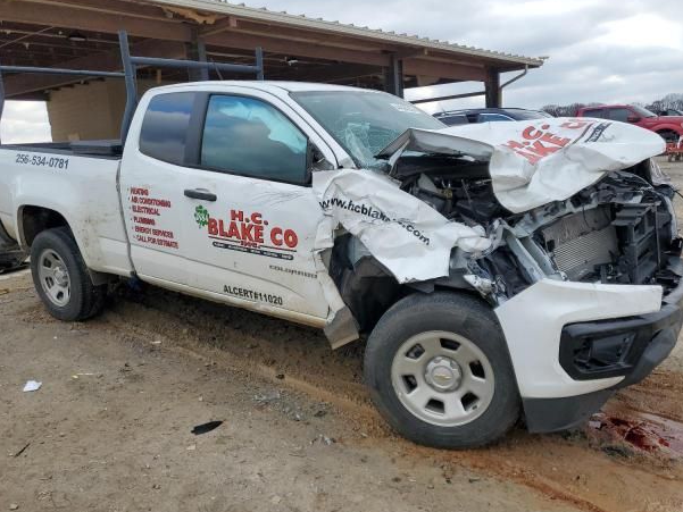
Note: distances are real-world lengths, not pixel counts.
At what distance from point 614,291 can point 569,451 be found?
0.96m

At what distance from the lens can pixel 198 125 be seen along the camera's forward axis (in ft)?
13.7

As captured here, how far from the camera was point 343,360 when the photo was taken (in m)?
4.41

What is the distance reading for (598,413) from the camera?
3.62 meters

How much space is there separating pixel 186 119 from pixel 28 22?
22.1 feet

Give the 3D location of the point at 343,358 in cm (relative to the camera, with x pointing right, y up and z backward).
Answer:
(2, -74, -444)

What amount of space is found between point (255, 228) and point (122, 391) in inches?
59.0

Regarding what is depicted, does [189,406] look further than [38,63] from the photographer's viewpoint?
No

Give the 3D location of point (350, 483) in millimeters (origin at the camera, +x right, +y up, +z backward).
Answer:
(44, -1100, -2954)

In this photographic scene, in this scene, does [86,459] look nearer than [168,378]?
Yes

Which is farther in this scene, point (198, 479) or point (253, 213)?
point (253, 213)

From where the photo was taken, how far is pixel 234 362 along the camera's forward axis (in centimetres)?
451

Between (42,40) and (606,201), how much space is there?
1221 centimetres

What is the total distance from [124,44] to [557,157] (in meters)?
3.53

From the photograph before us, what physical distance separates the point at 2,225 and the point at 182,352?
249 centimetres

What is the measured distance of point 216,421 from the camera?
3622 millimetres

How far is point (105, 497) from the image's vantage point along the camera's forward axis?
2.92 m

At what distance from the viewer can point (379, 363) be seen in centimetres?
323

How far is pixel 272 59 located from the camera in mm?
15385

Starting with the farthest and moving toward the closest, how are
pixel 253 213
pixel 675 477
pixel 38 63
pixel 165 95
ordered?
1. pixel 38 63
2. pixel 165 95
3. pixel 253 213
4. pixel 675 477

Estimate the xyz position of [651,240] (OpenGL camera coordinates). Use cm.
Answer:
(196, 10, -386)

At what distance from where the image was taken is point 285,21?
1109 centimetres

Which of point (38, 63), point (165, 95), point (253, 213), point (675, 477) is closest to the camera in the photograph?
point (675, 477)
